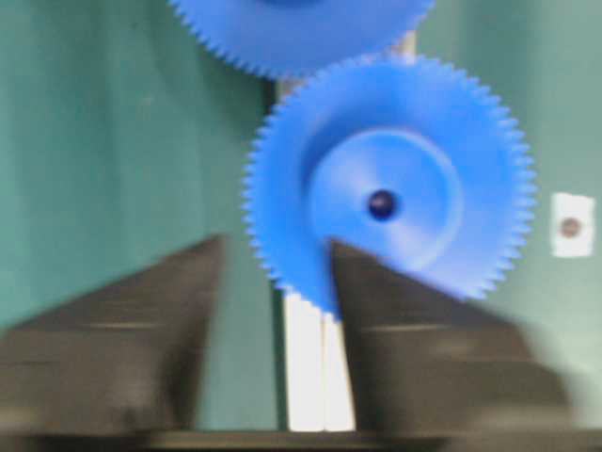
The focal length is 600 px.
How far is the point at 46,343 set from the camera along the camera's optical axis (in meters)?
0.092

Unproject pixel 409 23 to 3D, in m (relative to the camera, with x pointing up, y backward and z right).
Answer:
(0.071, -0.213, 0.043)

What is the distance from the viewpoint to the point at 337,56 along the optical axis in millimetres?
214

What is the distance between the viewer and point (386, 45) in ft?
0.701

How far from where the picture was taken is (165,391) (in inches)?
5.05

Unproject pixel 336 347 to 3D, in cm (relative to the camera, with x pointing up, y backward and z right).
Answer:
(-5.8, -27.6, 2.1)

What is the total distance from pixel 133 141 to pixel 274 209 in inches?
4.70

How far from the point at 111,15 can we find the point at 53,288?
0.135 metres

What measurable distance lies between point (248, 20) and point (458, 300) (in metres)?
0.147

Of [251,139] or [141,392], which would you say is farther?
[251,139]

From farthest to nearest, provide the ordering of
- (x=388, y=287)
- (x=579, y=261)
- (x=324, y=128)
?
(x=579, y=261) → (x=324, y=128) → (x=388, y=287)

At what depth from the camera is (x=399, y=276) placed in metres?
0.123

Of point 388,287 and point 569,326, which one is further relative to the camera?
point 569,326

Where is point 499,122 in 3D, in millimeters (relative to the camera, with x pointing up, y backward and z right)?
(30, -180, 63)

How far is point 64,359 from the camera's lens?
0.089 metres

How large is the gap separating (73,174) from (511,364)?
248 mm

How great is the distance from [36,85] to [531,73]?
23.2 centimetres

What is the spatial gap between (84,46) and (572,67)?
0.225m

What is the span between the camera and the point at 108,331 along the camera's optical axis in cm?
9.6

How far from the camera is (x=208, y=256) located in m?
0.157

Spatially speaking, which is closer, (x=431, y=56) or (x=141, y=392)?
(x=141, y=392)

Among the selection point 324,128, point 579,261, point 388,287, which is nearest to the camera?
point 388,287

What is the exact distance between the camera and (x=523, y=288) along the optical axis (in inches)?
10.52
